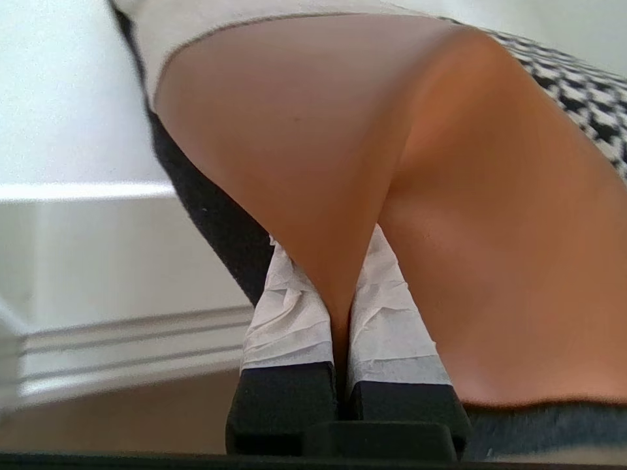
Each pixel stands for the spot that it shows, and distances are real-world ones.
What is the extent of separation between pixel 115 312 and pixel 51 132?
43.6 cm

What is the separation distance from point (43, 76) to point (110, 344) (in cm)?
45.5

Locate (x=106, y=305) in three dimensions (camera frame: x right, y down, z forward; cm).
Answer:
(-33.4, 11.4, 66.8)

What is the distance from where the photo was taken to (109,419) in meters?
0.652

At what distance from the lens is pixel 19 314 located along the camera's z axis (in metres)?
0.607

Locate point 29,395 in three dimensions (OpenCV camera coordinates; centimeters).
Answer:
(-41.7, 23.6, 59.5)

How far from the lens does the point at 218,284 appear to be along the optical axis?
0.761m

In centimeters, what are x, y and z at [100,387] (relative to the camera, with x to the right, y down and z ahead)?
(-33.1, 23.6, 63.8)

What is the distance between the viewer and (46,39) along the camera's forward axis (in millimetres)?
337

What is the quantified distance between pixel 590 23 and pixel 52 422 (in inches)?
35.44

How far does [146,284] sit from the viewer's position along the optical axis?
70.8 centimetres

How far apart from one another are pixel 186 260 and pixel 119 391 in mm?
239

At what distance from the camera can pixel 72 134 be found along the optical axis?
12.17 inches

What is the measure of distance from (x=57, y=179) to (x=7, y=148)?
4.0 centimetres

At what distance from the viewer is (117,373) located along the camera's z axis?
0.643 meters

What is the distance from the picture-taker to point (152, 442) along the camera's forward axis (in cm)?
66.4

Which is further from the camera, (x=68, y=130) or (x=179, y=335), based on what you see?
(x=179, y=335)

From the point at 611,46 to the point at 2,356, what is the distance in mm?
846

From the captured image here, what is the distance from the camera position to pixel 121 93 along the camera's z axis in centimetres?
34.1

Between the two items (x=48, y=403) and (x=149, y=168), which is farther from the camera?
(x=48, y=403)

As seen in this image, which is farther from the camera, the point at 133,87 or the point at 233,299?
the point at 233,299
